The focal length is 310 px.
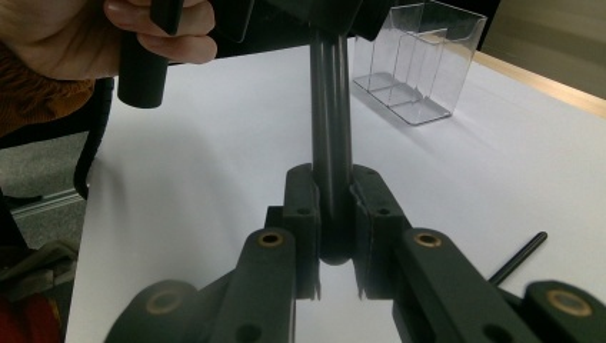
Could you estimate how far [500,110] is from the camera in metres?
0.34

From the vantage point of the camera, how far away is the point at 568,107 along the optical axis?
13.64 inches

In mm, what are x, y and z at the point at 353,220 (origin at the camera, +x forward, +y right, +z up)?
(89, 15, -14)

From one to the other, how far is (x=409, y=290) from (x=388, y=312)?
0.13 meters

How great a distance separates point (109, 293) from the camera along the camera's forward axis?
7.47 inches

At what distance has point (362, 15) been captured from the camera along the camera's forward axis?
11.3cm

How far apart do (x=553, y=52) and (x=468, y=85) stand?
121.9 cm

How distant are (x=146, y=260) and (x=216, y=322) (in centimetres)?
18.7

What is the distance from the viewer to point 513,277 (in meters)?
0.19

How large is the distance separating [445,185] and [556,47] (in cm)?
141.0

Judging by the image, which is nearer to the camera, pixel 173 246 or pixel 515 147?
pixel 173 246

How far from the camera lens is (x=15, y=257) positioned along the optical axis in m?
0.37

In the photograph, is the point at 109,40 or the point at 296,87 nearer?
the point at 109,40

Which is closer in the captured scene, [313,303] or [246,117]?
[313,303]

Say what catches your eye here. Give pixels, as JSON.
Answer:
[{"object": "brush", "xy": [332, 123]}, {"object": "dark handle", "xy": [330, 143]}]

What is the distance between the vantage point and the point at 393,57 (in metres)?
0.32

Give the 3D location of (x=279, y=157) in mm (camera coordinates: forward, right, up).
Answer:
(289, -21, 12)

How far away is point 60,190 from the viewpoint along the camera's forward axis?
126.1cm
